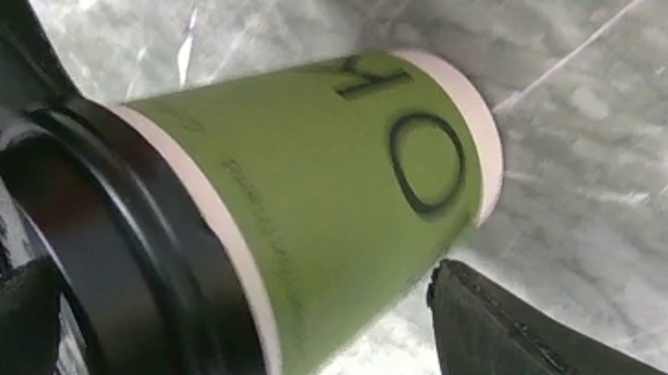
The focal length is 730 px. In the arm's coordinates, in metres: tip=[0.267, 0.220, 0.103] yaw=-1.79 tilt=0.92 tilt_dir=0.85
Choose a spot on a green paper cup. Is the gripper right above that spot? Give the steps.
Green paper cup: pixel (335, 173)
Spot straight below the gripper: (465, 168)
Offset right in the picture: about 0.003 m
Offset up in the picture: about 0.017 m
Picture right, in the arm's axes = (cos(yaw), sin(yaw)) = (cos(-1.79), sin(-1.79)) = (-0.217, -0.976)
Picture up, in the arm's axes = (-sin(yaw), cos(yaw)) = (0.976, -0.217)
Move = offset right * picture right + offset up * picture up = 0.003 * (-0.217, -0.976) + 0.017 * (0.976, -0.217) = (0.016, -0.007) m
Goal = tip + move = (0.267, 0.220) + (0.016, -0.007) = (0.283, 0.213) m
Length of the move = sqrt(0.016^2 + (-0.007)^2) = 0.017 m
Lined up (within 0.02 m)? 0.017 < 0.02, so yes
